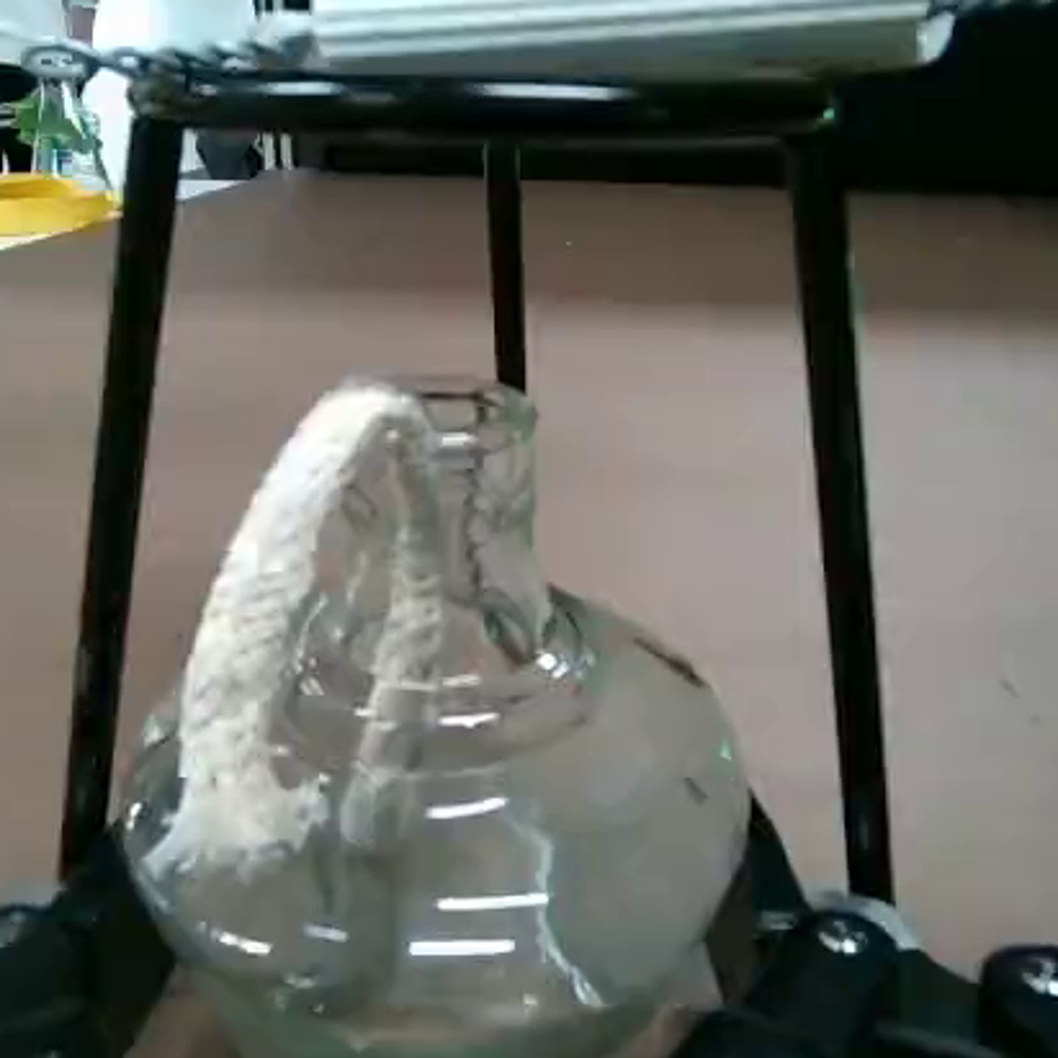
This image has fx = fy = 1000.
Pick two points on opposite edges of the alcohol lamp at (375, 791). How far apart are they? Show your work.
Actual span ≈ 6.5 cm
Endpoints: (160, 927), (635, 629)
Span in pixels = √((635 - 160)² + (927 - 629)²) = 561 px
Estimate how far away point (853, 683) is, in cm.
11.4
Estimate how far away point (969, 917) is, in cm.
16.3
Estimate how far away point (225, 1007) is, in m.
0.107
